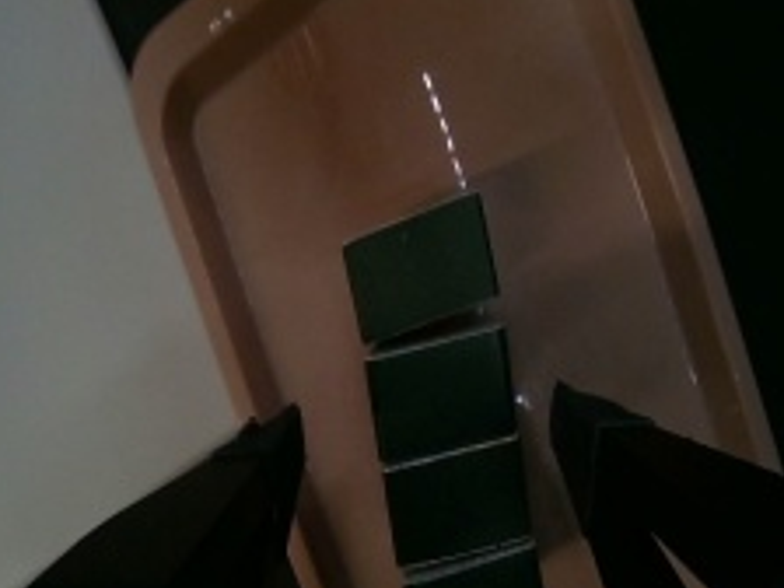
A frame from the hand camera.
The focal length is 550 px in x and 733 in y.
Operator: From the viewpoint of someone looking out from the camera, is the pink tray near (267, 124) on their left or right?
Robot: Left
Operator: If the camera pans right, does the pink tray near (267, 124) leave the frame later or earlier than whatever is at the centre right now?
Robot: Earlier
